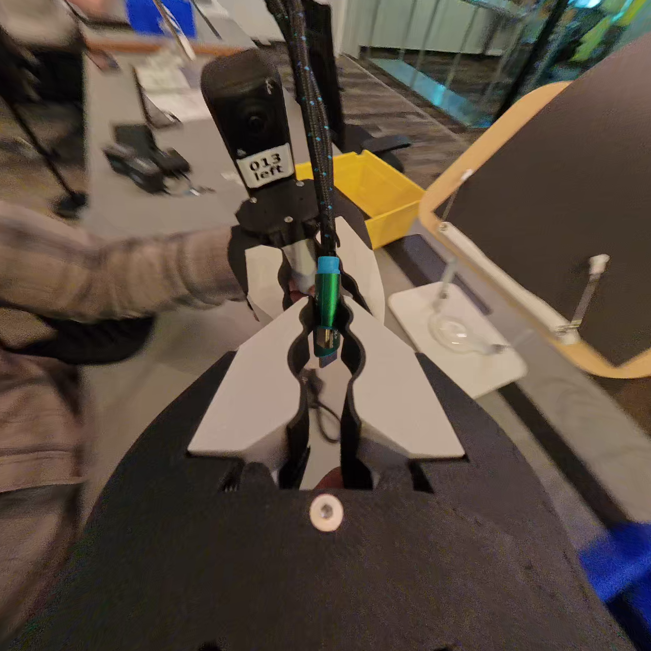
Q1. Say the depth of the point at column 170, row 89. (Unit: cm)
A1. 107.7 cm

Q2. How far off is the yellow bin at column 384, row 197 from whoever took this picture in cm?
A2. 65.9 cm

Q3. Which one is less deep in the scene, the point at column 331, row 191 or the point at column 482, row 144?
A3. the point at column 331, row 191

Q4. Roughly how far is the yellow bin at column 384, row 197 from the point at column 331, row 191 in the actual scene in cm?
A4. 60.9 cm

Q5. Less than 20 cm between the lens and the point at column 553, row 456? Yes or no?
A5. no

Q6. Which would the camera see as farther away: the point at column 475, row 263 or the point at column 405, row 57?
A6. the point at column 405, row 57

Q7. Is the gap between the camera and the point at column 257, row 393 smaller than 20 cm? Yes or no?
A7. yes

